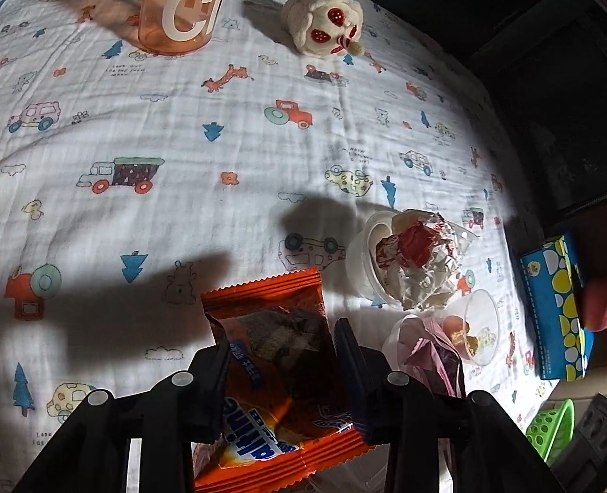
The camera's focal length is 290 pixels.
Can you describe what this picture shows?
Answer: A black gripper reaches toward a shiny snack packet on a white cloth printed with vehicles, trees and animals, with small plastic cups holding crumpled wrappers, a plush toy and an orange-tinted container also in view.
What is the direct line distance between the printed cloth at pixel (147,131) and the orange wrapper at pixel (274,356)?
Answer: 17.1 centimetres
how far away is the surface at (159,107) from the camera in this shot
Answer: 18.0 centimetres
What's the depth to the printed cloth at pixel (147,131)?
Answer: 17.1 centimetres
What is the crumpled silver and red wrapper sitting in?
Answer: A clear plastic cup
